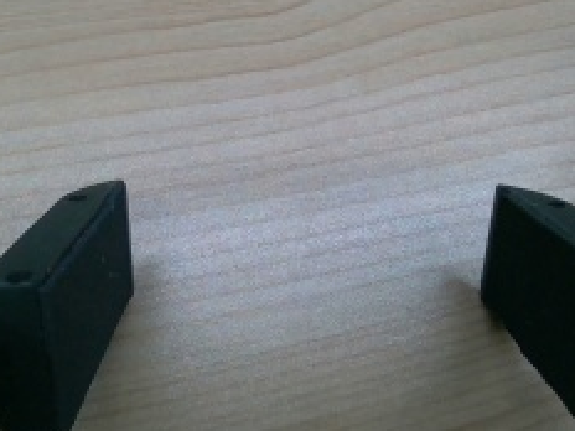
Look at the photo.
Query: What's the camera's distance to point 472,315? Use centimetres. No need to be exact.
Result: Approximately 11 centimetres.
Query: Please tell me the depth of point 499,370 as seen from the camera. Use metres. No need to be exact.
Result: Approximately 0.10 metres.
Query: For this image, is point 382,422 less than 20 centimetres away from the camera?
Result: Yes.
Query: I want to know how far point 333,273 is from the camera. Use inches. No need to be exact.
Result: Approximately 4 inches.
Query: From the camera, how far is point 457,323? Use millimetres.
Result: Approximately 106 millimetres.
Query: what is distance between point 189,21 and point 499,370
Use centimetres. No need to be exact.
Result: Approximately 11 centimetres.
